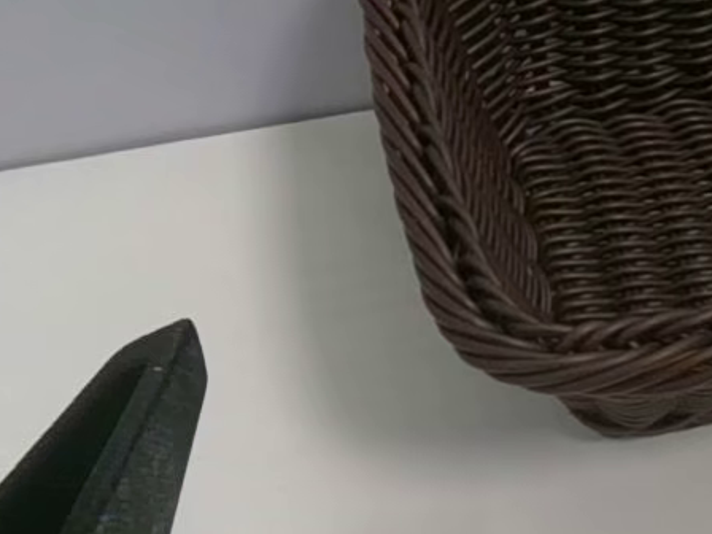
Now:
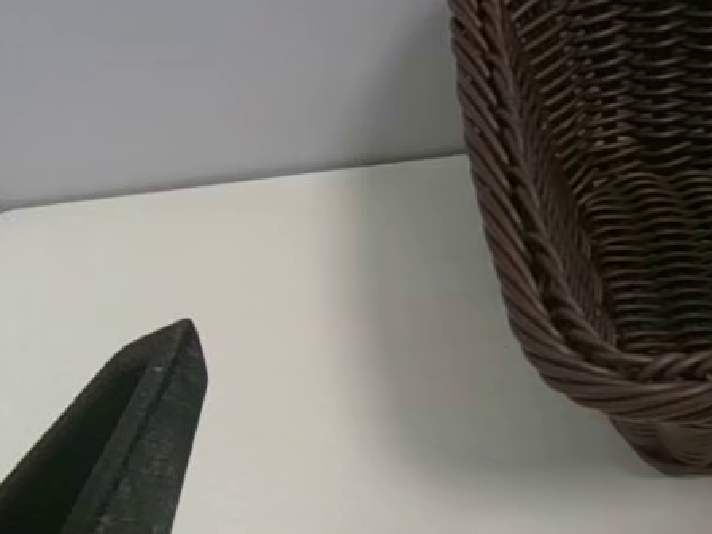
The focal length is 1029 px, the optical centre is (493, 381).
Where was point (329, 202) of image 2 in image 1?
[252, 163]
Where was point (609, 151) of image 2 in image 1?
[541, 98]
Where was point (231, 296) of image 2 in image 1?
[161, 268]
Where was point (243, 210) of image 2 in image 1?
[164, 175]
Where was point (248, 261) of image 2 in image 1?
[171, 230]
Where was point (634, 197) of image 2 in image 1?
[570, 146]
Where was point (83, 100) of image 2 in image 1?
out of view
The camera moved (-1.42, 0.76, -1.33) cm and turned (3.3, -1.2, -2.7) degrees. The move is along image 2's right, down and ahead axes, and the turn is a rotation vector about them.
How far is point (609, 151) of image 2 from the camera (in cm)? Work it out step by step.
Match in image 1: (541, 98)
Lens distortion: small
Without the rotation = (541, 98) rotated by (-3.3, 1.2, 2.7) degrees = (574, 164)
Disparity in x = 574 - 609 = -35 px
Pixels from centre = 574 - 493 = 81 px
Depth = (focal length · move right - pixels from centre · move ahead) / disparity = (1029 · (-1.42) - 81 · (-1.33)) / (-35) = (-1461.18 - (-107.73)) / (-35) = -1353.45 / (-35) = 38.7 cm
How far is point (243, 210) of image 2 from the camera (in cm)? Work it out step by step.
Match in image 1: (164, 175)
Lens distortion: small
Without the rotation = (164, 175) rotated by (-3.3, 1.2, 2.7) degrees = (199, 223)
Disparity in x = 199 - 243 = -44 px
Pixels from centre = 199 - 493 = -294 px
Depth = (focal length · move right - pixels from centre · move ahead) / disparity = (1029 · (-1.42) - (-294) · (-1.33)) / (-44) = (-1461.18 - 391.02) / (-44) = -1852.2 / (-44) = 42.1 cm
